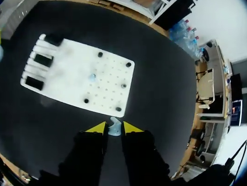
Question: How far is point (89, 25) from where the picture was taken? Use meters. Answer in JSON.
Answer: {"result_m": 0.232}

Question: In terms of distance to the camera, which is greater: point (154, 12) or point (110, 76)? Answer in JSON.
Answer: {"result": "point (154, 12)"}

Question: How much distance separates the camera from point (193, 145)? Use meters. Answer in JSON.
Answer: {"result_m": 1.658}

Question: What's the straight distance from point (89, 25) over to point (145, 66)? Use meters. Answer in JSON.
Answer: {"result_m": 0.217}

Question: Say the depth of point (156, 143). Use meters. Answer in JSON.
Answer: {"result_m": 0.292}

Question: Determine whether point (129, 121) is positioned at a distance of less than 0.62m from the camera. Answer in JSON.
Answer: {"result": true}

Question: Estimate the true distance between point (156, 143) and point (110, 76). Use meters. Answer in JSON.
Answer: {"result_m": 0.264}

